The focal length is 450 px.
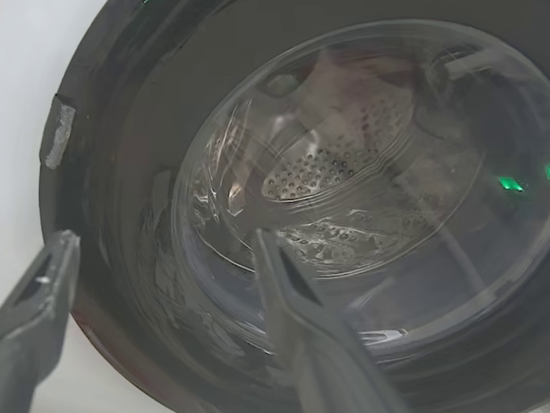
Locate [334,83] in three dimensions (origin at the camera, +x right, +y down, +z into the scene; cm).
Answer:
(4.5, -9.8, 37.3)

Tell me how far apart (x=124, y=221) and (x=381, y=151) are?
0.232 m

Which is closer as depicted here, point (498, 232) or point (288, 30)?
point (288, 30)

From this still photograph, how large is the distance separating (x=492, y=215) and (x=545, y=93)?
122mm

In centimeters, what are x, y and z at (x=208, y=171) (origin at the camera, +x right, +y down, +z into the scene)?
(-5.7, -3.1, 38.6)

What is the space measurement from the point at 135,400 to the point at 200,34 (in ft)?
1.364

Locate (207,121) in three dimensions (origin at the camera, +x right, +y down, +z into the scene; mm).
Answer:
(-50, -64, 334)

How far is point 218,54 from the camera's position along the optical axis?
0.978 feet

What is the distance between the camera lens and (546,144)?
372 mm

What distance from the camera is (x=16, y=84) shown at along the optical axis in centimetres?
29.1

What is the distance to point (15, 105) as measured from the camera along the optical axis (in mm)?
299

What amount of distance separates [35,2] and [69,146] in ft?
0.318

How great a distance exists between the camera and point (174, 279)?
1.285 feet

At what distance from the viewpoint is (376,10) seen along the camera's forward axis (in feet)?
0.995

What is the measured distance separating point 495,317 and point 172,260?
0.293m

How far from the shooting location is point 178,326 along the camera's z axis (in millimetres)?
406

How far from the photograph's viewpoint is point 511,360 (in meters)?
0.450

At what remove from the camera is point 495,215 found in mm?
431

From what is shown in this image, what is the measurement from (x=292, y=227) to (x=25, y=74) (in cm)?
27.7
